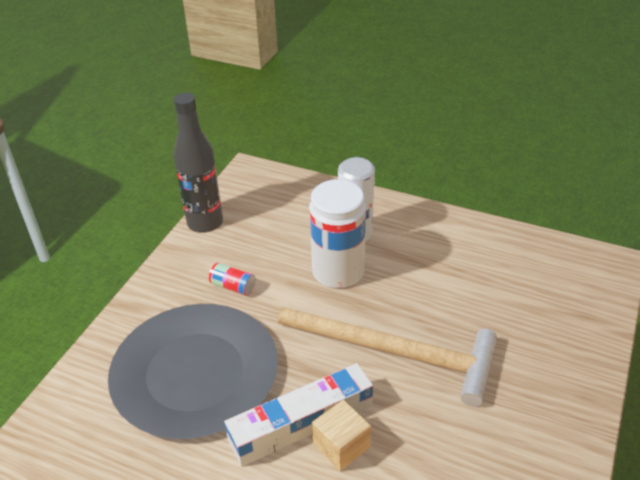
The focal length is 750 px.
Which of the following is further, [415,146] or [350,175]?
[415,146]

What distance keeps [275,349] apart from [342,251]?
0.165m

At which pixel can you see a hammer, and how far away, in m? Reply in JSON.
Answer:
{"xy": [407, 348], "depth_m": 0.985}

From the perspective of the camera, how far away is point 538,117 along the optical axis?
103.25 inches

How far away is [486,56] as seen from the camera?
2949mm

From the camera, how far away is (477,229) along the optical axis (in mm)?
1189

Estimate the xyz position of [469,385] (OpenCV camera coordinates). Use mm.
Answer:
(187, 182, 936)

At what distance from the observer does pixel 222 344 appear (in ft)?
3.351

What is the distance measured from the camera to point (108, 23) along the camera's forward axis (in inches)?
127.57

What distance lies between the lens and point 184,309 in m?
1.057

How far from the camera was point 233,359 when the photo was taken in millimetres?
1002

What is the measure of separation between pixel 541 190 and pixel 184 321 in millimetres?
1573

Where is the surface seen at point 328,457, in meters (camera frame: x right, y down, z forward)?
(0.010, 0.258, 0.886)

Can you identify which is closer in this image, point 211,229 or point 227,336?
point 227,336

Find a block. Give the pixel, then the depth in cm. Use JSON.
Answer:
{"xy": [341, 435], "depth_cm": 86.0}

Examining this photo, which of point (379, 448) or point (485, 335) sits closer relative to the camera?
point (379, 448)

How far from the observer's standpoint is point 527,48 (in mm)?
2989

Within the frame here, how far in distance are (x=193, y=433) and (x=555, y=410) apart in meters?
0.449

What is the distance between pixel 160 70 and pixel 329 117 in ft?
2.459
